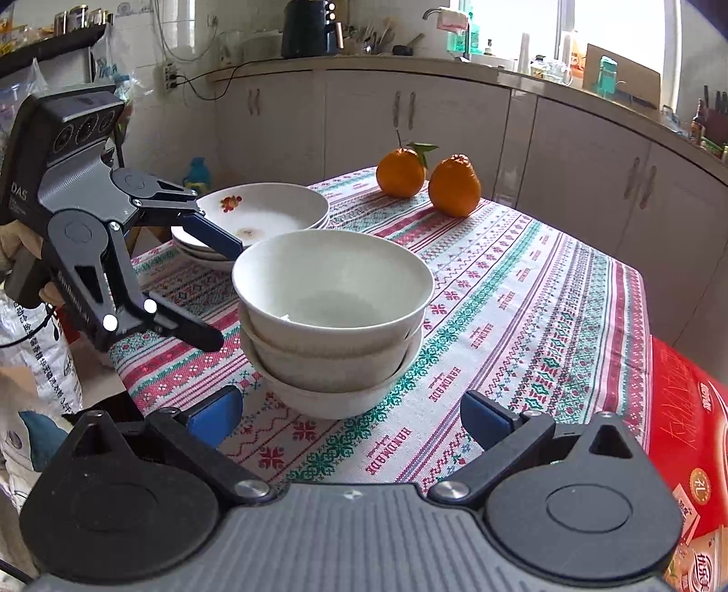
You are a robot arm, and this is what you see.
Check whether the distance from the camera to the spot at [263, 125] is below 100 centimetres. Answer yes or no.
no
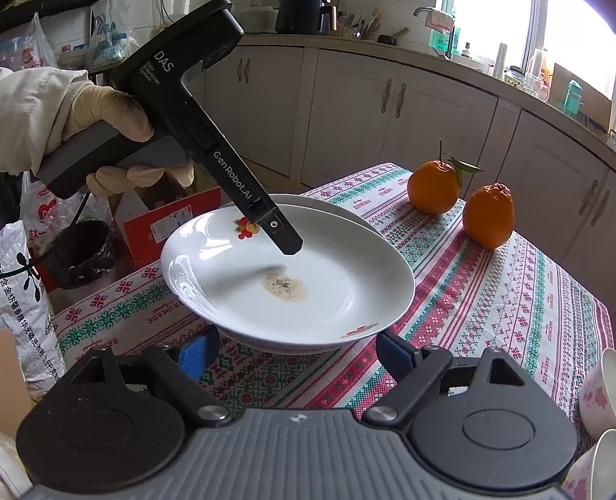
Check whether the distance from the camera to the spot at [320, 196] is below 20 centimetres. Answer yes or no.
no
